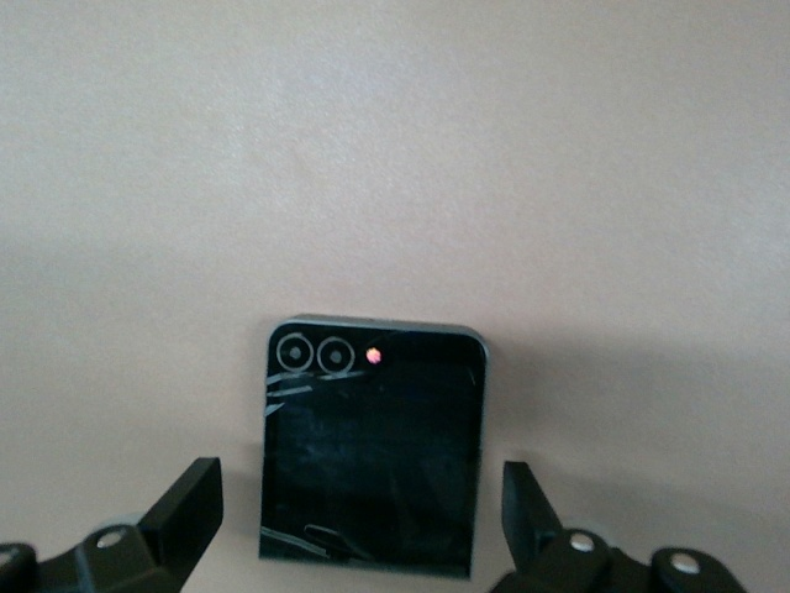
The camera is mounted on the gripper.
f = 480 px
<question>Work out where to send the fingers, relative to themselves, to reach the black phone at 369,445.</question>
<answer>Right 0.1 cm; up 1.1 cm; back 0.4 cm.</answer>
